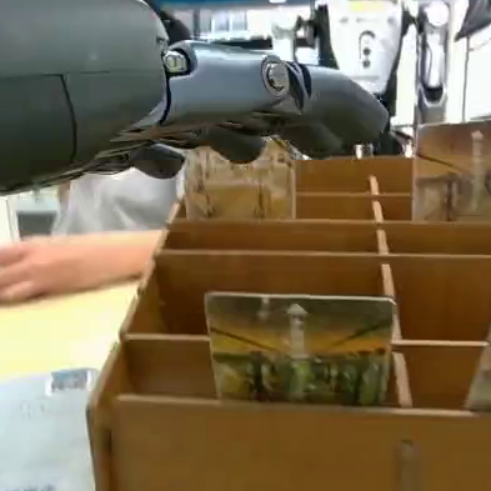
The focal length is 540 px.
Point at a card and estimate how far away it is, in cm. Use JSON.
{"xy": [476, 155], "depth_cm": 23.1}
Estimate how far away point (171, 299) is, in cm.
23.3
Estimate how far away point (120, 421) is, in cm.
17.3
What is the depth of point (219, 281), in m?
0.229
